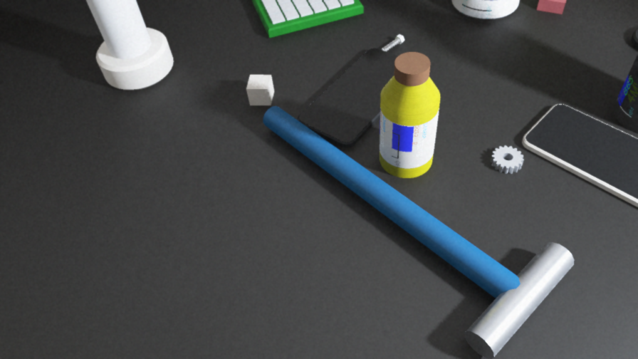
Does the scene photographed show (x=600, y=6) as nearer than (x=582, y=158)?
No

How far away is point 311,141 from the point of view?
1.782ft

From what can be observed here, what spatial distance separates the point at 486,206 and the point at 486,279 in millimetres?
92

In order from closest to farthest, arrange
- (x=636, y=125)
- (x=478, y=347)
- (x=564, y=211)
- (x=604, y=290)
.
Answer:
(x=478, y=347) < (x=604, y=290) < (x=564, y=211) < (x=636, y=125)

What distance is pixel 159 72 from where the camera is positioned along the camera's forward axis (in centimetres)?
65.2

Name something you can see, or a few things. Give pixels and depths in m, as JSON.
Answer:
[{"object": "bottle", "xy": [409, 117], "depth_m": 0.473}, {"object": "bolt", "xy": [394, 43], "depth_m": 0.665}, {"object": "cube", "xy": [260, 90], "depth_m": 0.603}, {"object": "gear", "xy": [507, 164], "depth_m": 0.526}]

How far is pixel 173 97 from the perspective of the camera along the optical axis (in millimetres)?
641

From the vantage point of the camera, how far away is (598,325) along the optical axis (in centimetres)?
42.6

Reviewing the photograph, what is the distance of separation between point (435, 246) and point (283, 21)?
0.381 meters

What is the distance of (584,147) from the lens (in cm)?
53.3

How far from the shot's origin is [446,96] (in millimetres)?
607

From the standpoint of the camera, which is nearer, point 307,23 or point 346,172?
point 346,172

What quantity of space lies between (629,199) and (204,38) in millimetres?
525

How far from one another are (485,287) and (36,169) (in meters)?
0.471

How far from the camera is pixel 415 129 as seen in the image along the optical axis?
1.587 ft

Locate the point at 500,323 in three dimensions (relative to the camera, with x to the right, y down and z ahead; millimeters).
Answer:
(136, 108, 406)

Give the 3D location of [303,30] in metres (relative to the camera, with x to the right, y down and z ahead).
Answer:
(-0.020, -0.195, 0.708)

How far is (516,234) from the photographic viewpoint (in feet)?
1.591
